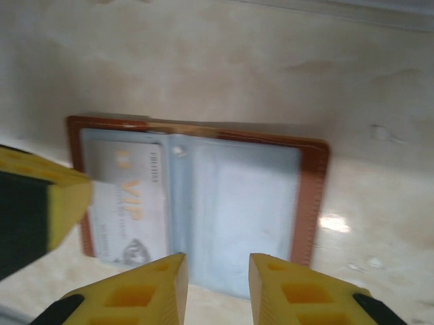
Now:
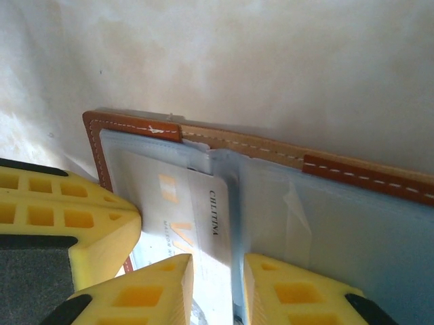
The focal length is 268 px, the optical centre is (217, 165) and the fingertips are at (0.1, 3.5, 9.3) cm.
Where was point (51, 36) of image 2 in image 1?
[45, 63]
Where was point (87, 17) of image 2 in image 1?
[84, 55]
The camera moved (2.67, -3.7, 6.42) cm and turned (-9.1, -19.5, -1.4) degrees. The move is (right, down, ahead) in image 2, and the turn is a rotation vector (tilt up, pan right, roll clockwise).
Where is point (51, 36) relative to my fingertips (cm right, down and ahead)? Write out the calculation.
Same point in image 1: (45, 63)
Lens distortion: small
Without the rotation = (45, 63) rotated by (9.1, 19.5, 1.4) degrees = (150, 26)
Shift in x = 150 − 51 = 99 px
Pixels from centre = 150 − 217 = -67 px
Depth = (focal length × move right − pixels from centre × move ahead) ÷ shift = (268 × 2.67 − (-67) × 6.42) ÷ 99 = (715.56 − (-430.14)) ÷ 99 = 1145.7 ÷ 99 = 11.6 cm
Right of the camera ≈ -7.3 cm
Down from the camera ≈ -5.7 cm
Offset = (right, down, depth) − fingertips = (-7.3, -5.7, 11.6) − (0.1, 3.5, 9.3) = (-7.4, -9.2, 2.3) cm
Would closing now pinch that exact spot? no
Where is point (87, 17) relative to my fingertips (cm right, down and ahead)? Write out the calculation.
Same point in image 1: (84, 55)
Lens distortion: small
Without the rotation = (84, 55) rotated by (9.1, 19.5, 1.4) degrees = (182, 14)
Shift in x = 182 − 87 = 95 px
Pixels from centre = 182 − 217 = -35 px
Depth = (focal length × move right − pixels from centre × move ahead) ÷ shift = (268 × 2.67 − (-35) × 6.42) ÷ 95 = (715.56 − (-224.7)) ÷ 95 = 940.26 ÷ 95 = 9.9 cm
Right of the camera ≈ -4.9 cm
Down from the camera ≈ -5.6 cm
Offset = (right, down, depth) − fingertips = (-4.9, -5.6, 9.9) − (0.1, 3.5, 9.3) = (-5.0, -9.1, 0.6) cm
Would closing now pinch that exact spot? no
